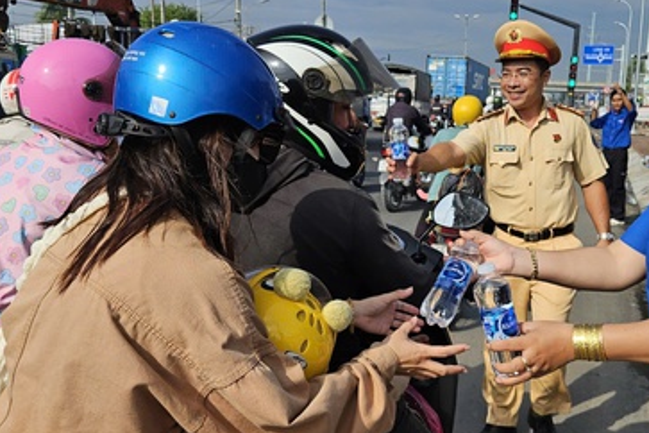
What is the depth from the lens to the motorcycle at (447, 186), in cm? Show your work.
Edge pixels: (413, 233), (490, 216)
True size parallel to the image plane ~ 27.2 cm
Apparent size = sqrt((490 - 413)**2 + (233 - 216)**2) = 79 px
Focal length ~ 740 px
Distance = focal length * true size / apparent size = 740 * 27.2 / 79 = 254.8 cm
